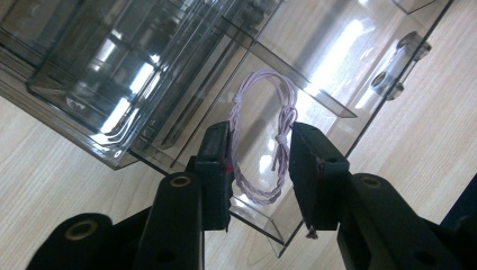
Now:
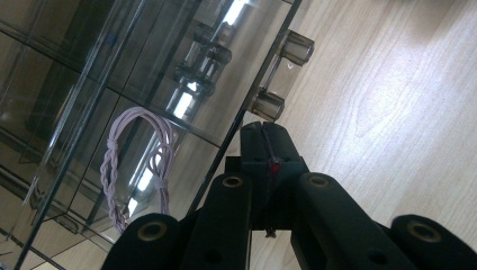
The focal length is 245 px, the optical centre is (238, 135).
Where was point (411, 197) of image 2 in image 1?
[397, 153]
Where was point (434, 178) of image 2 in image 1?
[415, 139]
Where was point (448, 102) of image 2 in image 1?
[433, 81]
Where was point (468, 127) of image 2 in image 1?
[443, 102]
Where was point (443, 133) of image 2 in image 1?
[426, 104]
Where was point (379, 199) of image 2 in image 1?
[374, 153]
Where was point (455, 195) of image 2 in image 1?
[426, 153]
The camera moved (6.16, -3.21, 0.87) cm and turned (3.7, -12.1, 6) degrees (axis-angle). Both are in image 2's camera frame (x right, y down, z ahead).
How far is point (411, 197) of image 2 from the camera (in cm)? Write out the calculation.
Same point in image 1: (397, 153)
Lens distortion: small
Without the rotation = (397, 153) rotated by (-3.7, 12.1, -6) degrees = (487, 151)
Disparity in x = 487 - 411 = 76 px
Pixels from centre = 487 - 238 = 249 px
Depth = (focal length · move right - pixels from centre · move ahead) / disparity = (245 · 6.16 - 249 · 0.87) / 76 = (1509.2 - 216.63) / 76 = 1292.57 / 76 = 17.0 cm
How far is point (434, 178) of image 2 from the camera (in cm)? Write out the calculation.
Same point in image 1: (415, 139)
Lens distortion: small
Without the rotation = (415, 139) rotated by (-3.7, 12.1, -6) degrees = (510, 132)
Disparity in x = 510 - 434 = 76 px
Pixels from centre = 510 - 238 = 272 px
Depth = (focal length · move right - pixels from centre · move ahead) / disparity = (245 · 6.16 - 272 · 0.87) / 76 = (1509.2 - 236.64) / 76 = 1272.56 / 76 = 16.7 cm
